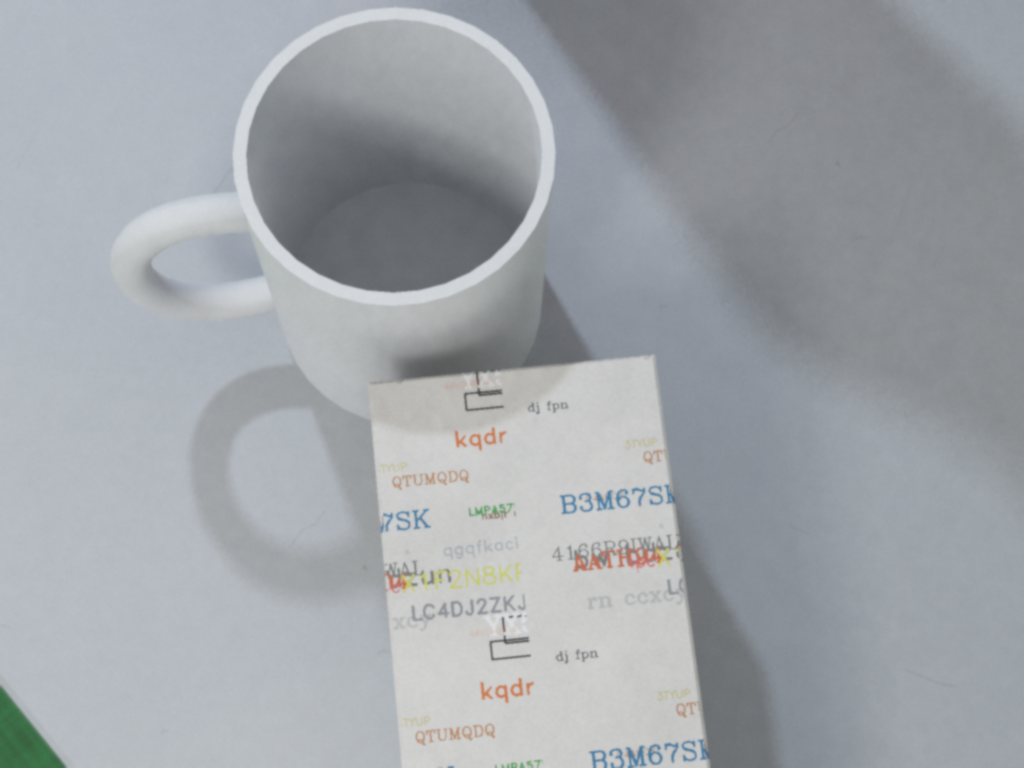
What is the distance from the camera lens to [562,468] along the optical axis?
0.435 m

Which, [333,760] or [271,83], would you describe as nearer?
[271,83]

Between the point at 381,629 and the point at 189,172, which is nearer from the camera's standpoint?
the point at 381,629

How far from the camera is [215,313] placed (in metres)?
0.496

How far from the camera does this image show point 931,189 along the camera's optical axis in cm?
53.9

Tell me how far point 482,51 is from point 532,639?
138 mm

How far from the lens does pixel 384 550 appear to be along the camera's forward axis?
42.9cm

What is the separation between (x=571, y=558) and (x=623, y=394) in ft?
0.136

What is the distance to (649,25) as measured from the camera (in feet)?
1.814

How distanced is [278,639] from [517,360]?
99mm

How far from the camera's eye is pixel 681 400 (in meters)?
0.520

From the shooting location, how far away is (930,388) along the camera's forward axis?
52.2 centimetres

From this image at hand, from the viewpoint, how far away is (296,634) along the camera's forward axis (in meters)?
0.500

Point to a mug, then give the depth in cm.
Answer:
[376,205], 53.1 cm

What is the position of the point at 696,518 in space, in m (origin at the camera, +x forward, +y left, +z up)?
(0.511, -0.051, -0.037)

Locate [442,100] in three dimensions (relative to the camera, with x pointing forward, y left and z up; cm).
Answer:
(47.7, 1.8, 7.3)
